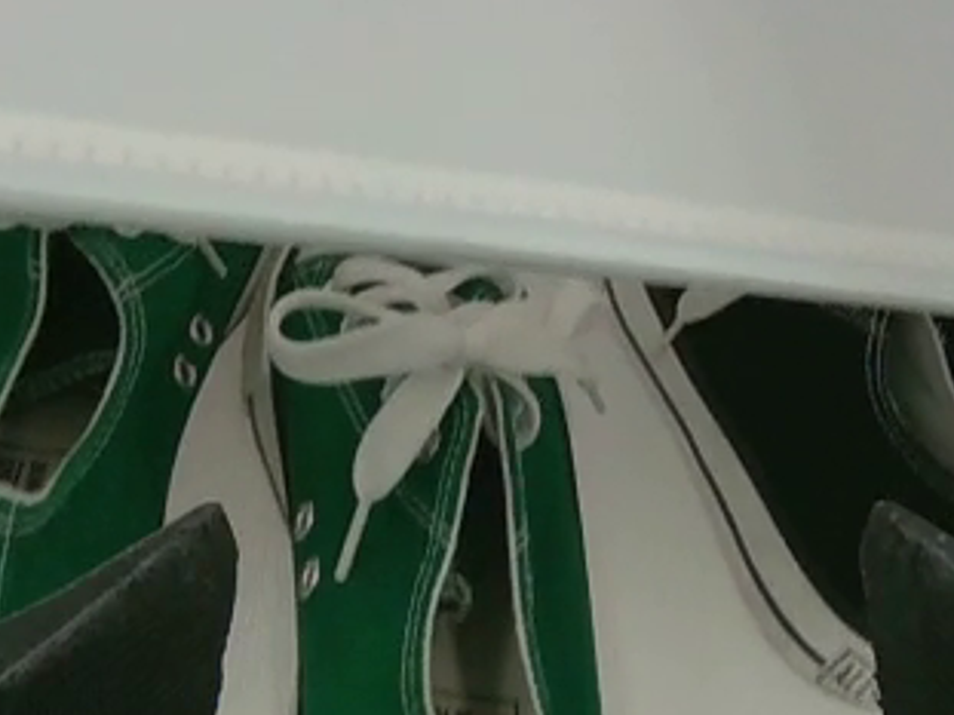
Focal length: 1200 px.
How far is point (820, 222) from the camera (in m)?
0.177
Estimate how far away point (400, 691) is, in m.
0.223
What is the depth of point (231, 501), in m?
0.301
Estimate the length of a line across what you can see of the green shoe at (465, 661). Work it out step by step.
Actual size ≈ 6.1 cm
Edge pixels: (298, 666), (592, 658)
Size in pixels = √((592 - 298)² + (666 - 658)²) = 294 px
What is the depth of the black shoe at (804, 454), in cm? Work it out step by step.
Actual size ≈ 7.8 cm
Edge pixels: (719, 511), (946, 360)
Size in pixels = √((946 - 719)² + (511 - 360)²) = 273 px
Distance = focal length · actual size / size in pixels = 1200 · 7.8 / 273 = 34.3 cm
